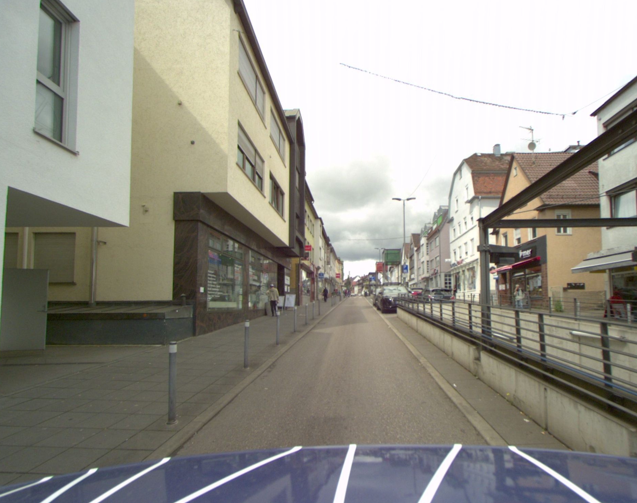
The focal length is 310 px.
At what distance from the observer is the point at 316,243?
121 feet

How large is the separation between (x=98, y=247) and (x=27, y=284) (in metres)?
2.83

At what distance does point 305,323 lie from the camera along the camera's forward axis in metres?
14.3

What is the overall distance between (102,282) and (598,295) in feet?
82.1

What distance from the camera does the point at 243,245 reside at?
13.5 meters

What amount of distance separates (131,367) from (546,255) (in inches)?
865

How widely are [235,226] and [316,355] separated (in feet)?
23.3

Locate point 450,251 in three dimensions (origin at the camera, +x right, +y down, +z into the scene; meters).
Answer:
(19.42, 0.03, 43.40)

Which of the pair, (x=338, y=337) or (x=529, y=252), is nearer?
(x=338, y=337)

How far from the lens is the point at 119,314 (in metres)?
9.34

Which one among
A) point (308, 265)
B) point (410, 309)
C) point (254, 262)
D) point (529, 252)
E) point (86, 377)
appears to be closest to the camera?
point (86, 377)

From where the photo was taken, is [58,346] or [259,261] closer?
[58,346]

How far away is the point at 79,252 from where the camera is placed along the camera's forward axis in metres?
10.3

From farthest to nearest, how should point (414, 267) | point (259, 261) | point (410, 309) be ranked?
point (414, 267)
point (259, 261)
point (410, 309)

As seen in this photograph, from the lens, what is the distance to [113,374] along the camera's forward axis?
6130 mm

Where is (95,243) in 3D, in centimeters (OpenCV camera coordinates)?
(-655, -17, 1022)

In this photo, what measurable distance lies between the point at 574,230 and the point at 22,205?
8.44 metres

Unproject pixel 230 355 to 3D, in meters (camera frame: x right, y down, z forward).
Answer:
(-2.13, 2.59, 7.73)

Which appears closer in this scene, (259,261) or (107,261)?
(107,261)

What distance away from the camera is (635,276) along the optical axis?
12.1 metres

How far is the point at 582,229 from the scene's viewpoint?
4522mm

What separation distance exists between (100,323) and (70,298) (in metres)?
2.61

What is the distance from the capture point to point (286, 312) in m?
19.5
